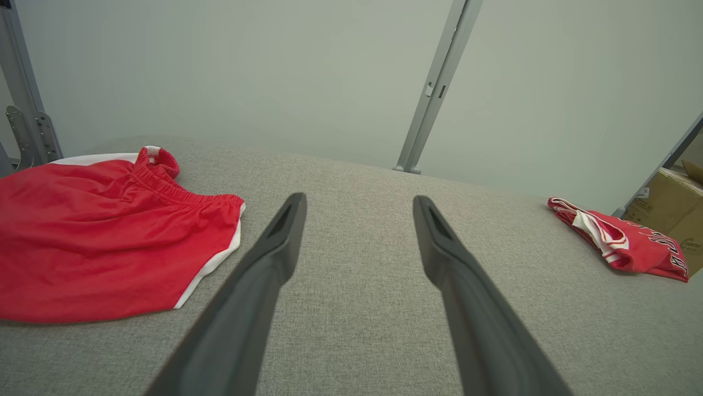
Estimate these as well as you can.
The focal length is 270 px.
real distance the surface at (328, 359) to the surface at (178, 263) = 138mm.
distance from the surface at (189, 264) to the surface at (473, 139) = 762mm.
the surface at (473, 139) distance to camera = 765mm.
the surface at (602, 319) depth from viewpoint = 275mm.
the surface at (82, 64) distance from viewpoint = 460mm.
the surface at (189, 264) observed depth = 210mm.
